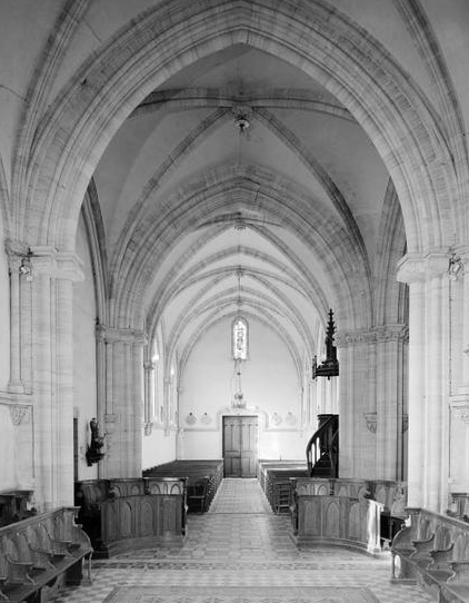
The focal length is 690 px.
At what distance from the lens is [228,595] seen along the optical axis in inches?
344

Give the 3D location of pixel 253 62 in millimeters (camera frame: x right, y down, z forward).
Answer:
(393, -4803, 14012)

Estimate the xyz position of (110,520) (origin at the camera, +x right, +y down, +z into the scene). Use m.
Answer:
(-2.11, 3.72, 11.76)

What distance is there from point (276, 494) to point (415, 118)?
10.5 meters

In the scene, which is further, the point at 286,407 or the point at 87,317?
the point at 286,407

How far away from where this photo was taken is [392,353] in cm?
1717

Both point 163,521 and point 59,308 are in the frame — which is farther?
point 163,521

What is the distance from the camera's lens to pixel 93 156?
11.0 metres

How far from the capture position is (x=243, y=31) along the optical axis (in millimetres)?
11314

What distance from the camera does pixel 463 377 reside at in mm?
10034

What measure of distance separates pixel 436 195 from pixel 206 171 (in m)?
8.38

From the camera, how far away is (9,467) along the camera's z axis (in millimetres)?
9832

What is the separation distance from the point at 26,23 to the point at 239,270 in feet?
60.9

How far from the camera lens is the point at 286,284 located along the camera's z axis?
27269 millimetres

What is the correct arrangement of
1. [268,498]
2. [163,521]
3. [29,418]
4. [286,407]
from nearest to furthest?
1. [29,418]
2. [163,521]
3. [268,498]
4. [286,407]

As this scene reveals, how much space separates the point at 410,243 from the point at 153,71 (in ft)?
16.1

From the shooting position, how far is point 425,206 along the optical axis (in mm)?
10593

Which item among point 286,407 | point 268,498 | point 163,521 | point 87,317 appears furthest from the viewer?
point 286,407

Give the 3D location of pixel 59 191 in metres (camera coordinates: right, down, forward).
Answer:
(-2.70, -1.69, 10.76)

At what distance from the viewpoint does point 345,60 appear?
10947 millimetres

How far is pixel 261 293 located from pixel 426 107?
67.2ft

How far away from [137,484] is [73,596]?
655cm

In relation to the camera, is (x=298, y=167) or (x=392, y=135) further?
(x=298, y=167)
